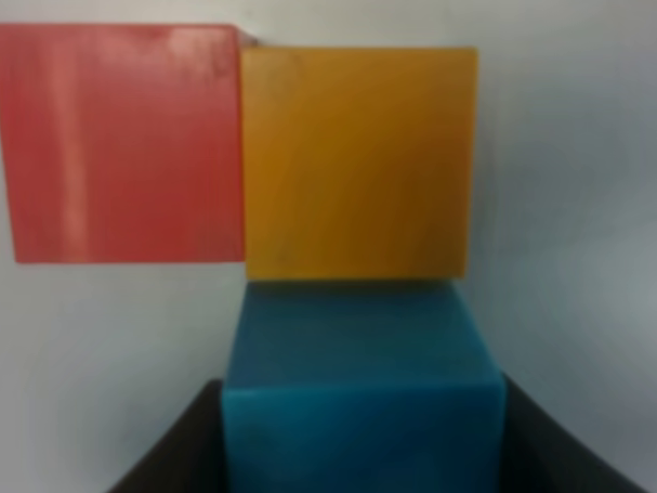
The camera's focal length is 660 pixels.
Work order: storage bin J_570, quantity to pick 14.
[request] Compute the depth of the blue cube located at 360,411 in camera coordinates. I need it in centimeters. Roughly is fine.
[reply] ~10 cm.
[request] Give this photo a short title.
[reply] Coloured blocks beneath a gripper
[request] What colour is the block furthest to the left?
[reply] The block furthest to the left is red.
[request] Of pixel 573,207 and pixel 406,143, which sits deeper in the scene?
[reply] Pixel 573,207.
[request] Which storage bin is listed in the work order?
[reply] The work order lists storage bin J_570.
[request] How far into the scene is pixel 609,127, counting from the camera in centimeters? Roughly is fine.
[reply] ~15 cm.
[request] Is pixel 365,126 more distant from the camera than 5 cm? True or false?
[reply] True.
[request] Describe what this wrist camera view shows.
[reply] Three plain, differently coloured blocks are seen from above over a pale, greyish surface. The red and orange ones sit side by side, and a blue one is at the bottom of the view between two dark gripper fingers. The picture is slightly blurry.
